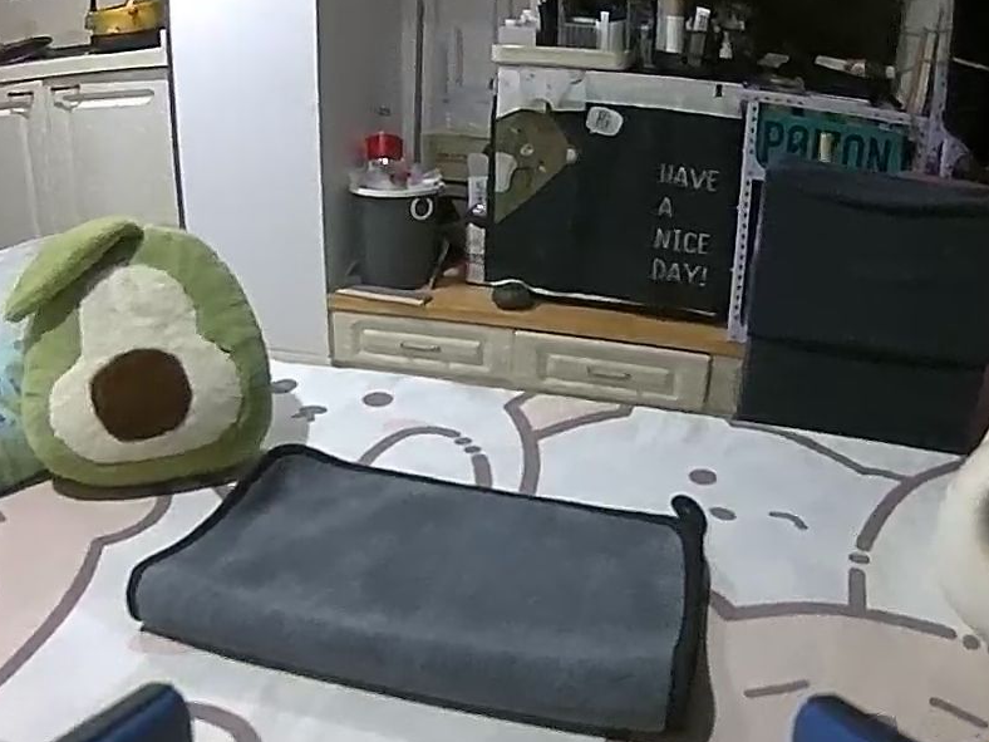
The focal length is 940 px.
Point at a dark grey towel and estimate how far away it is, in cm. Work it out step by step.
Pixel: (373, 580)
Edge pixels: (164, 551), (703, 623)
Size in the image = sqrt((703 - 164)^2 + (623 - 551)^2) = 544 px
Physical size: about 30.5 cm
Depth = focal length * physical size / size in the image = 940 * 30.5 / 544 = 52.7 cm
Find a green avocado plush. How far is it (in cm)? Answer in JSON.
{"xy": [143, 348], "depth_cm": 58.9}
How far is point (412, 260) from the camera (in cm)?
237.6
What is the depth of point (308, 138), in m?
2.190
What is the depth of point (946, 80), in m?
1.692
